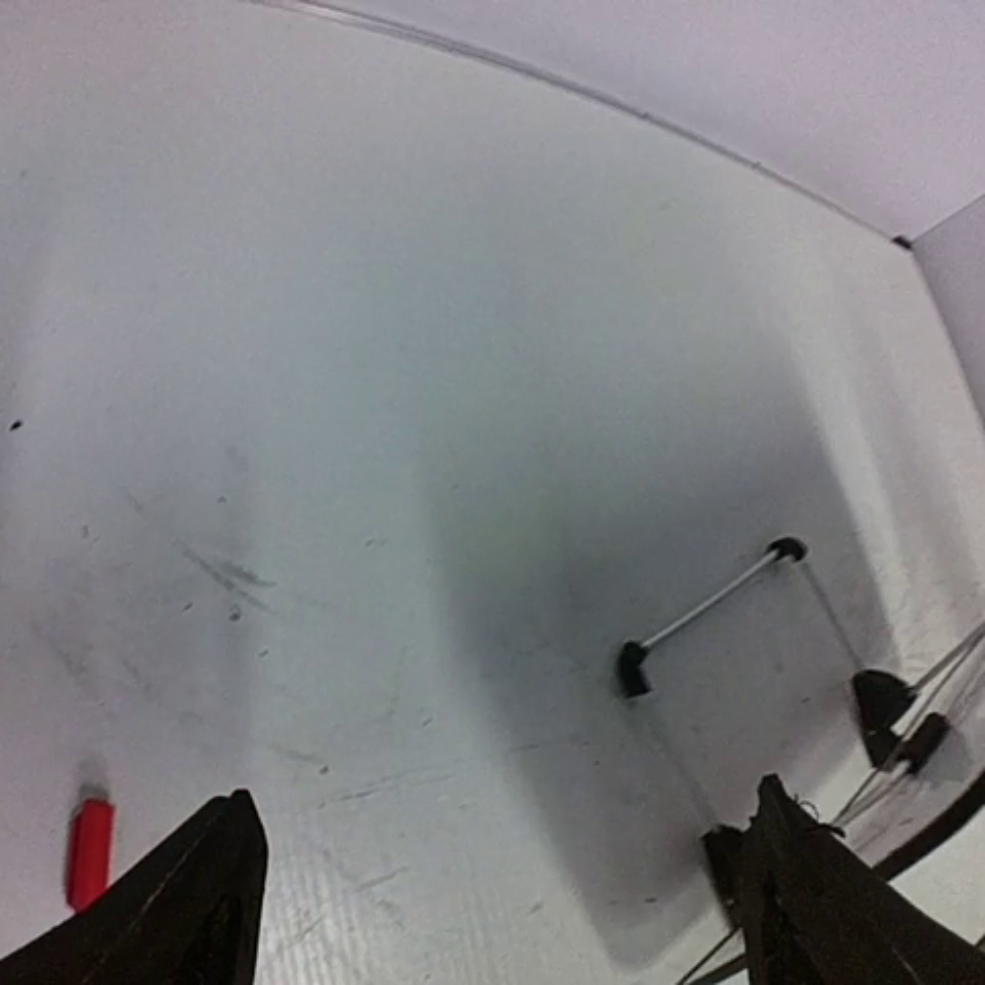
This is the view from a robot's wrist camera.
Is the fingertip distance to the red marker located at (95,825) shorter than 0.07m? Reply YES or NO.
=> NO
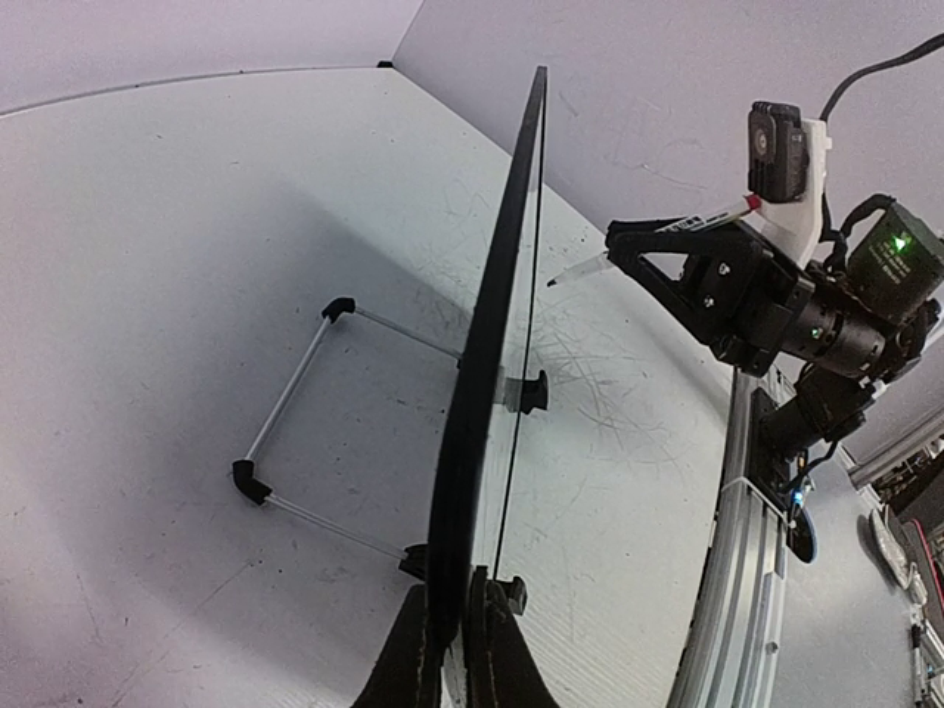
Is the fingertip distance to the marker located at (598,264) shorter than 0.1m? Reply YES or NO.
=> NO
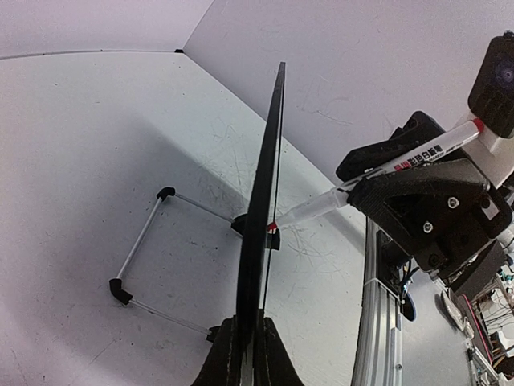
Is the fingertip distance to the marker located at (455,138) shorter than 0.2m? Reply YES or NO.
=> YES
